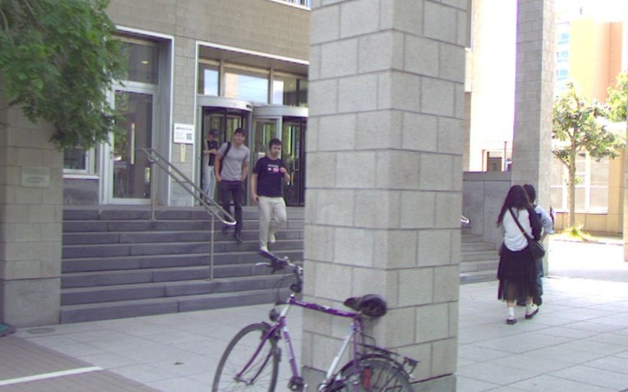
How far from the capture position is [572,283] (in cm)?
1360

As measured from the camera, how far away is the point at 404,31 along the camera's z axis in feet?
12.7

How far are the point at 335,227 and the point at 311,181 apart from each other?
0.31 meters

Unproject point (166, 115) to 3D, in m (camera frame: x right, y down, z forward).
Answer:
(-3.16, -1.67, 15.56)

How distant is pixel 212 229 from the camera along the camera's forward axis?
1005cm

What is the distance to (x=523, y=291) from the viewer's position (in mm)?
8984

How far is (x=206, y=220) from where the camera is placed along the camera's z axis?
11.9 metres

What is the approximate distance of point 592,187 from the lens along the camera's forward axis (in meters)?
36.5

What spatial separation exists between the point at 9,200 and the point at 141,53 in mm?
11712

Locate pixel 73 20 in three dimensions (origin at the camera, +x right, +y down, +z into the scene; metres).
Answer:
(-2.14, -1.50, 6.42)

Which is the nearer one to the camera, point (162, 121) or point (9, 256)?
point (9, 256)

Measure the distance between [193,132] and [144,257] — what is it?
20.2 ft

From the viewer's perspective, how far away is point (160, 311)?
909 cm

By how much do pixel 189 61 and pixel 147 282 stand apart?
24.2 feet

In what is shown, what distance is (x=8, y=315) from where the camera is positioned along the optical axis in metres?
7.77

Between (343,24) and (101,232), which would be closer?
(343,24)

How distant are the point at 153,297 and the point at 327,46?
5.88 meters

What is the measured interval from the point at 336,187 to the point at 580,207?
116ft

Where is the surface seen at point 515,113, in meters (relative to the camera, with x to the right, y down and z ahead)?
(4.21, -1.67, 15.71)

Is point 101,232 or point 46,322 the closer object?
point 46,322

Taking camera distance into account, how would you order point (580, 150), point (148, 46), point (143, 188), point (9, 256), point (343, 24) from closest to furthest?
1. point (343, 24)
2. point (9, 256)
3. point (143, 188)
4. point (148, 46)
5. point (580, 150)

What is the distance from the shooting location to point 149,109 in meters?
15.6

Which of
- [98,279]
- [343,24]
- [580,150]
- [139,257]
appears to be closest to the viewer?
[343,24]
